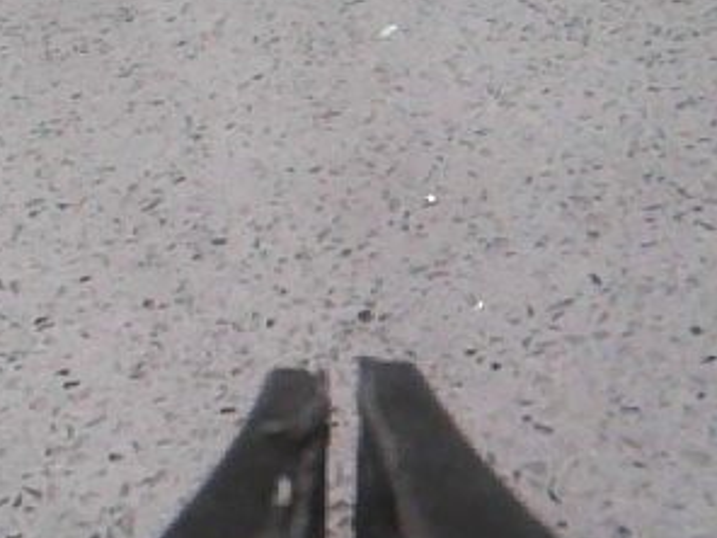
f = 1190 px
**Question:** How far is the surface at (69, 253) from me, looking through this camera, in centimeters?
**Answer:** 21.9

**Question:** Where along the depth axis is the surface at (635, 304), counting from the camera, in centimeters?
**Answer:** 19.6

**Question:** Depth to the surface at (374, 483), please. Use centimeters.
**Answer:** 9.6

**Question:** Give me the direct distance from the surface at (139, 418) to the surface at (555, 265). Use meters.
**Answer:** 0.074

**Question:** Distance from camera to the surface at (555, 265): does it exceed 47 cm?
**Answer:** No

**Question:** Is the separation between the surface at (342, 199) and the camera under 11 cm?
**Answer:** No

